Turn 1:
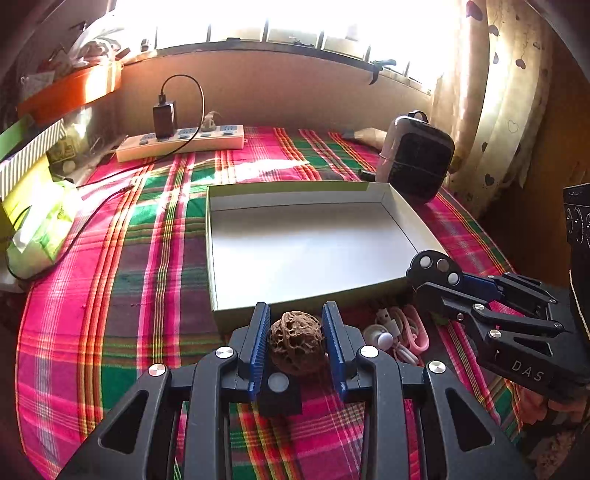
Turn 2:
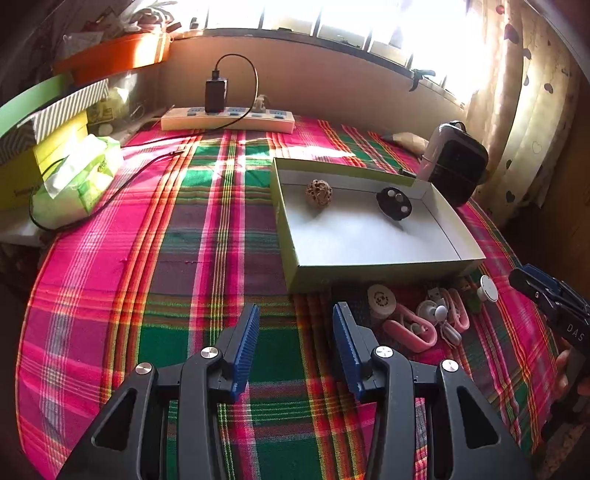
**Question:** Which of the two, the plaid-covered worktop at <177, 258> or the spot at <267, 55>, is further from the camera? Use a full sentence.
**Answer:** Seen from the camera, of the plaid-covered worktop at <177, 258> and the spot at <267, 55> the further one is the spot at <267, 55>.

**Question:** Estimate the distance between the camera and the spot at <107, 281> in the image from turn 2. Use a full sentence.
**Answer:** The photo places the spot at <107, 281> in the image from turn 2 at a depth of 14.0 cm.

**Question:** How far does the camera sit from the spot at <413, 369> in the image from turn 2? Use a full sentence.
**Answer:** The camera sees the spot at <413, 369> in the image from turn 2 at a depth of 6.9 cm.

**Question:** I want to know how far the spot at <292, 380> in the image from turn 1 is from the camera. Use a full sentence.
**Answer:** Looking through the camera, the spot at <292, 380> in the image from turn 1 is about 12.7 cm away.

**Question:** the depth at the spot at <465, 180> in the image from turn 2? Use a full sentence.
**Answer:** Judging by eye, the spot at <465, 180> in the image from turn 2 is 29.2 cm from the camera.

